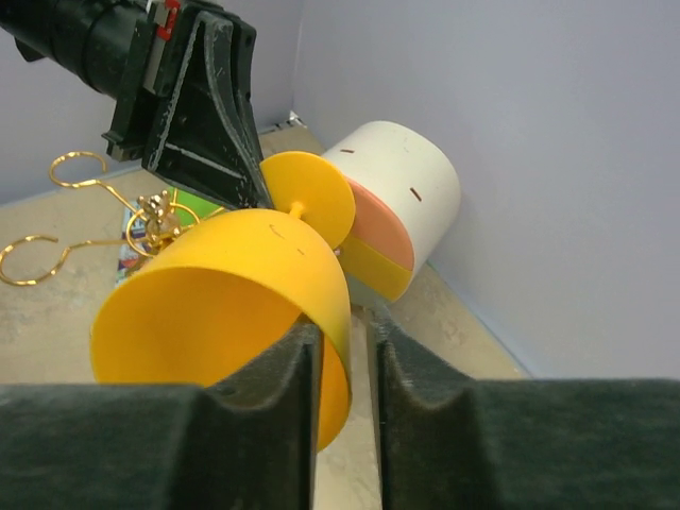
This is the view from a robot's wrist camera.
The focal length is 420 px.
Depth estimate for the spot at 526,24, please. In metres, please.
Answer: approximately 0.516 meters
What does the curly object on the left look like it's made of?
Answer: It looks like it's made of shiny gold-coloured metal wire.
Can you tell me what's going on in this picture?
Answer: A black gripper reaches in from the upper left to a yellow cup-like object lying open towards the camera. Behind it are a white rounded object with an orange and yellow end and a curly gold-coloured object, all on a beige surface beside plain pale walls. Dark, blurry gripper fingers fill the bottom of the view.
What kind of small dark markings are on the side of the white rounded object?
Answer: Dashes
What depth would a depth sensor at the camera report for the cream-and-orange cylinder seen at 398,202 (metres)?
Answer: approximately 0.540 meters
Looking at this photo, what's the depth of the spot at 299,147 (metres)?
Answer: approximately 0.935 meters
